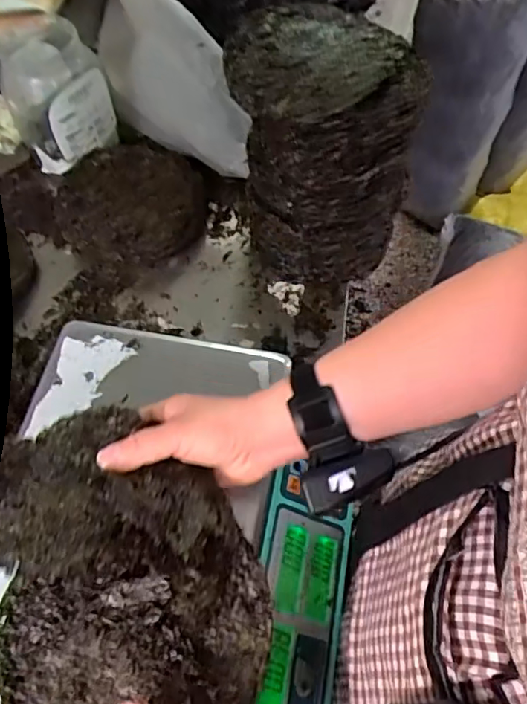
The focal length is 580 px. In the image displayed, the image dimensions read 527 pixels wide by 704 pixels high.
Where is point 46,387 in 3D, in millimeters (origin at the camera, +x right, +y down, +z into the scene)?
(-206, 34, 548)

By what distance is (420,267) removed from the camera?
165.7 centimetres

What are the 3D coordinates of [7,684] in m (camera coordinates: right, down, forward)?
(-0.180, 0.234, 0.408)

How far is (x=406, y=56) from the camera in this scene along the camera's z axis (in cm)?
63.5

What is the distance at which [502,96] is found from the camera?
49.70 inches

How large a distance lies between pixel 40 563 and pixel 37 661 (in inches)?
3.46

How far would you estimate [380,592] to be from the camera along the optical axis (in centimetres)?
41.0

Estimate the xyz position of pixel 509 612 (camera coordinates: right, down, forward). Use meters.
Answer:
(0.100, 0.106, 0.236)

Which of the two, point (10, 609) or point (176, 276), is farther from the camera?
point (176, 276)

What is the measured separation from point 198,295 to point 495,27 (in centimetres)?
80.9

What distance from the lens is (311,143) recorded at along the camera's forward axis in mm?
636

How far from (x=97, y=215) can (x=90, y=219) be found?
0.013 m

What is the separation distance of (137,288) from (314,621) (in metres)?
0.517

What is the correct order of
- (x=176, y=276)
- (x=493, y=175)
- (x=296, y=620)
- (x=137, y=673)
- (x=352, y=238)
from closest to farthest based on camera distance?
(x=137, y=673), (x=296, y=620), (x=352, y=238), (x=176, y=276), (x=493, y=175)

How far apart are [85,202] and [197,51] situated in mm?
263

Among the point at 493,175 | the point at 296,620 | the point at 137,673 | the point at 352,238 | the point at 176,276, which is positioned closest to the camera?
the point at 137,673

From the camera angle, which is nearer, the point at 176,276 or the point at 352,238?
the point at 352,238

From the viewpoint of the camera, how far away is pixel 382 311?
158.1cm

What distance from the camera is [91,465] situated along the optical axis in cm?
42.6

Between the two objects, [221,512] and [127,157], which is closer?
[221,512]

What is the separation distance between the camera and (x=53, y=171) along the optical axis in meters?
0.905

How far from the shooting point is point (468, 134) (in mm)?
1328

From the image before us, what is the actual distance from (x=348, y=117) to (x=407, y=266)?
1.099 metres
